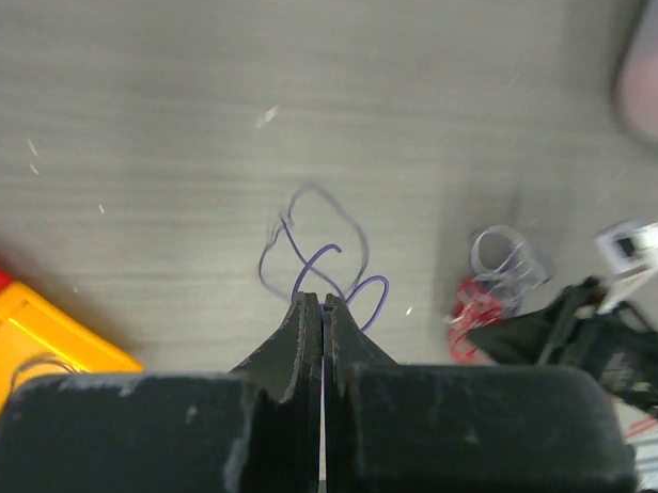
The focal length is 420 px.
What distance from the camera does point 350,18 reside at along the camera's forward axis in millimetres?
372

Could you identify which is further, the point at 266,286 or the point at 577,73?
the point at 577,73

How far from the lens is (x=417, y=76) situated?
0.398 meters

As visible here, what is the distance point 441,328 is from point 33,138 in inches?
16.36

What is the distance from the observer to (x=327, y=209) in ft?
1.307

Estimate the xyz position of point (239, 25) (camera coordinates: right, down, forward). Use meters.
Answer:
(-0.074, -0.185, 0.350)

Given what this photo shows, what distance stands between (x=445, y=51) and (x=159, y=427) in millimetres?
439

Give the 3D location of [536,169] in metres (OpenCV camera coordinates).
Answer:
(0.225, -0.084, 0.452)

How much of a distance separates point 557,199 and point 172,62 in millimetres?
414

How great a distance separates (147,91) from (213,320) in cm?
20.5

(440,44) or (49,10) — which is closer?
(49,10)

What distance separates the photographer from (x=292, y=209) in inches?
15.34

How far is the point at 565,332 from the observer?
1.103 feet

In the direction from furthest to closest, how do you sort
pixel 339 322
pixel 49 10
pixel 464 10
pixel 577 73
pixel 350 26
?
1. pixel 577 73
2. pixel 464 10
3. pixel 350 26
4. pixel 49 10
5. pixel 339 322

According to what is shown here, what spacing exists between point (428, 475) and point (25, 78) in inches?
15.75

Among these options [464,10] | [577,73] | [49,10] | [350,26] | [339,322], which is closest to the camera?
[339,322]

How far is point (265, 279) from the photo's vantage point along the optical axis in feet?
1.295

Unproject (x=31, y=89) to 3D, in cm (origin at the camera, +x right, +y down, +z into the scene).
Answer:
(-22.8, -12.0, 31.9)

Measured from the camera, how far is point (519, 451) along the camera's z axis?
0.030 meters

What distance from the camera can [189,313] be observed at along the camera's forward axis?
38.2 centimetres

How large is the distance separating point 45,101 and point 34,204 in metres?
0.081

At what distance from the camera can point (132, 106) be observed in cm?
34.0

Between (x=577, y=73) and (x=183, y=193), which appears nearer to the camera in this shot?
(x=183, y=193)
